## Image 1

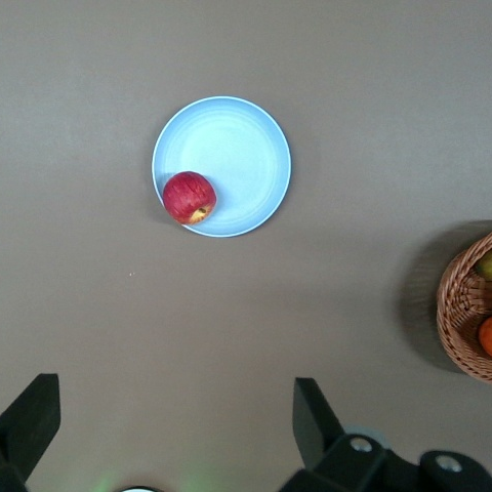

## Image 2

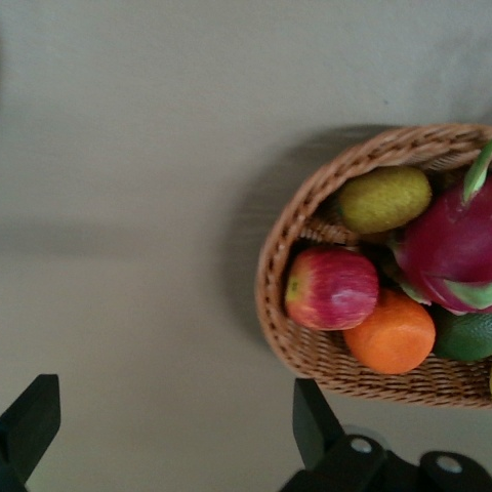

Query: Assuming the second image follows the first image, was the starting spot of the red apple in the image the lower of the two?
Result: No
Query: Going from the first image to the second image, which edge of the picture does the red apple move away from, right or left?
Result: Left
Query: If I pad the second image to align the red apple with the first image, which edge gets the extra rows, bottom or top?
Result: Bottom
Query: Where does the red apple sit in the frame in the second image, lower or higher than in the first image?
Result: Lower
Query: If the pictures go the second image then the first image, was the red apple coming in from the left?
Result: No
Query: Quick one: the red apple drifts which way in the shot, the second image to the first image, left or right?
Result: Left
